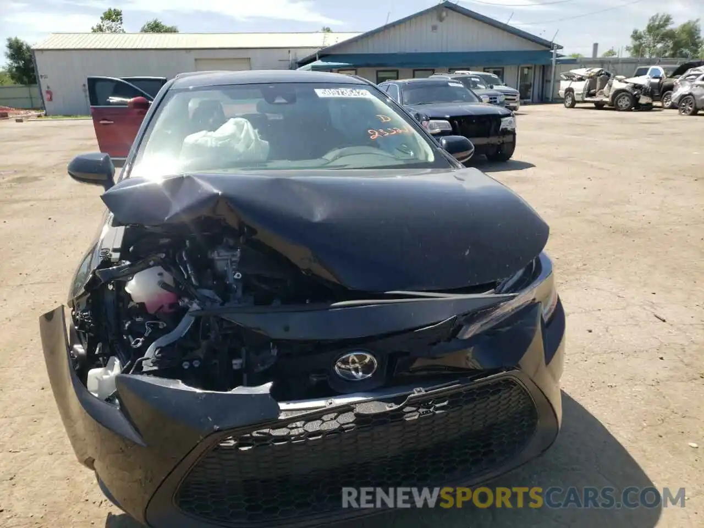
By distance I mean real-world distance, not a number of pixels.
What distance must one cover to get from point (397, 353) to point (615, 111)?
2572 centimetres

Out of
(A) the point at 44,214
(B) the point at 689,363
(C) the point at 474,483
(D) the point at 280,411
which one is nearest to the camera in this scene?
(D) the point at 280,411

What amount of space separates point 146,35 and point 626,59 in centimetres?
3626

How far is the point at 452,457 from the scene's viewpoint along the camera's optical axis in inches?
77.0

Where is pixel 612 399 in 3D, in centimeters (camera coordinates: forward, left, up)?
(300, -142, -74)

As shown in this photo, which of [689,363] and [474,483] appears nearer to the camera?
[474,483]

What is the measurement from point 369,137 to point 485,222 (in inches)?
52.9

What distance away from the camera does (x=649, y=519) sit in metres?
2.21

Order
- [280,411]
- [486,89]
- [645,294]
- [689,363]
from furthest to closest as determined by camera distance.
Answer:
[486,89] > [645,294] > [689,363] > [280,411]

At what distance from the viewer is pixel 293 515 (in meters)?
1.78

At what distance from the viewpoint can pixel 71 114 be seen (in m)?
38.5

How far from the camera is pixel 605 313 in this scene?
400 centimetres

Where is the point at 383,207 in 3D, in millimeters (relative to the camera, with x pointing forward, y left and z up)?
(2242, -129, 232)

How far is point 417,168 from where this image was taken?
307 cm

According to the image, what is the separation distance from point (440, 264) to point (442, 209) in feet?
1.15

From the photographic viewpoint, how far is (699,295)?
14.0 ft

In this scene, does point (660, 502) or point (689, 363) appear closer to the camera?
point (660, 502)

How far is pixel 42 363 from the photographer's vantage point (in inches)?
136

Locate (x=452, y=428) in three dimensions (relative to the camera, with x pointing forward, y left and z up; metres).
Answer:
(1.90, -0.35, -0.57)

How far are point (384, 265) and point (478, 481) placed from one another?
33.2 inches

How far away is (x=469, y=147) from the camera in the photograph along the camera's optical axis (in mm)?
3752

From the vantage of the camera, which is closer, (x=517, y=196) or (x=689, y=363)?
(x=517, y=196)

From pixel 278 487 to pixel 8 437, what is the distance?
179 cm
